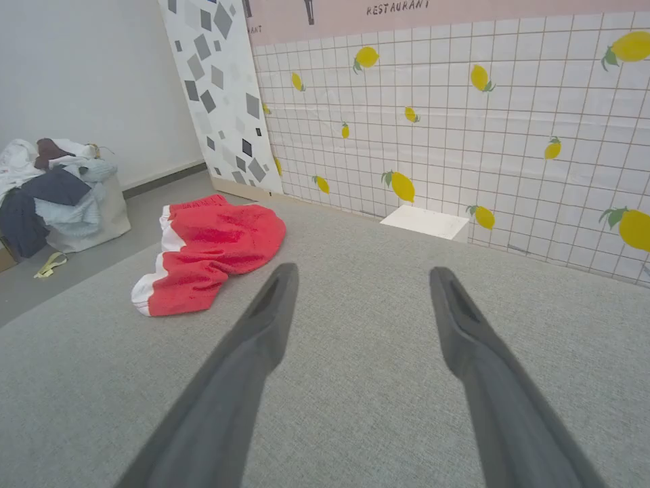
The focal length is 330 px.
1. What depth does the camera see the point at [220, 305] at, in centimetres? Return JSON.
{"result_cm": 37.7}
2. So how far away from us is the point at [358, 423] in this picture, in centimetres? Return JSON.
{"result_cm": 23.6}
3. In this image, which is closer: the point at [45, 332] or the point at [314, 171]? Return JSON.
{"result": "point at [45, 332]"}
4. Which is at a greater distance from the camera, the point at [52, 470] or the point at [459, 192]? Return JSON.
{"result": "point at [459, 192]"}
5. The point at [162, 51] is how far from the camera, in centimetres? Return JSON.
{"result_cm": 182.0}
6. Roughly how far is the point at [314, 171] from the point at [45, 332] in the actual scene, in centimetres? Return JSON.
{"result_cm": 97.8}
